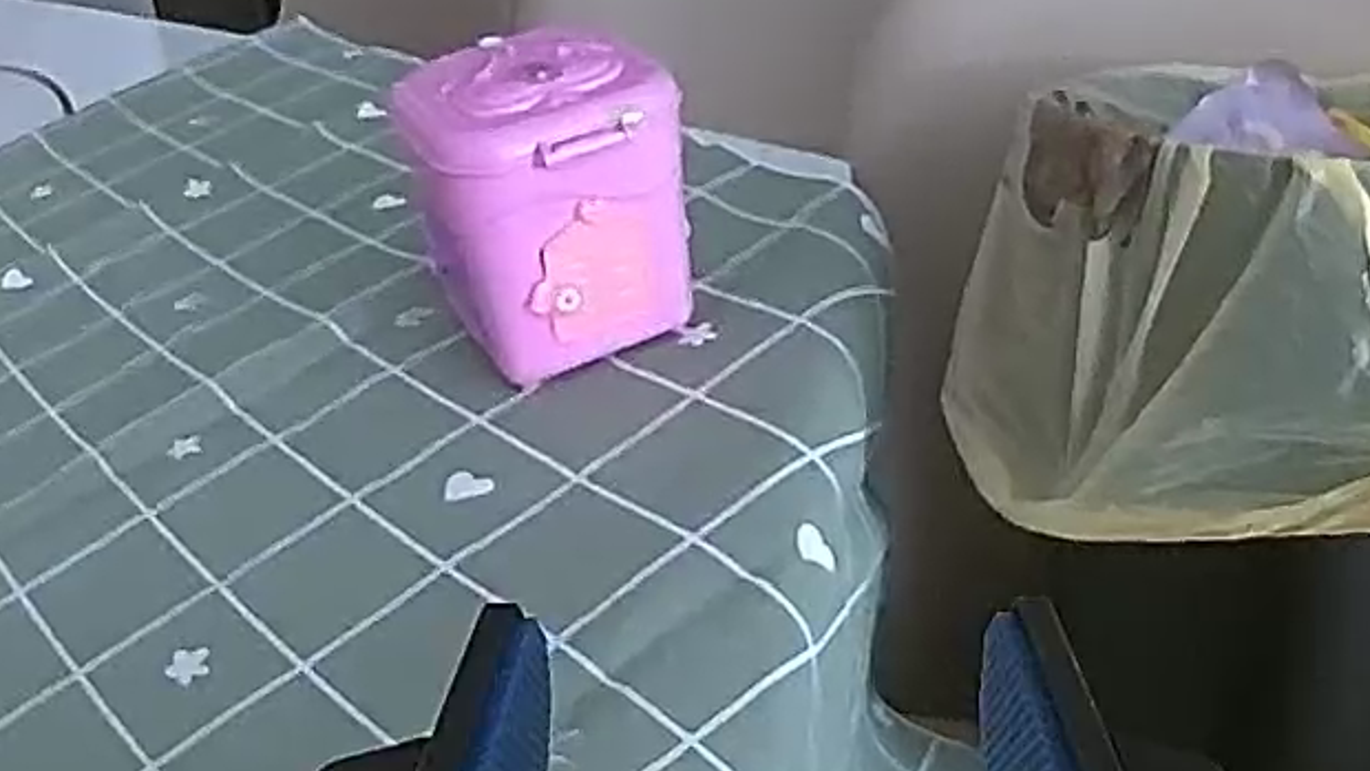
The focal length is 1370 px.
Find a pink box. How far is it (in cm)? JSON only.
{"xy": [542, 140], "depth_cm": 39.4}
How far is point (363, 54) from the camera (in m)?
0.739
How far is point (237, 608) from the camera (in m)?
0.356
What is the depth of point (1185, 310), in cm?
36.9
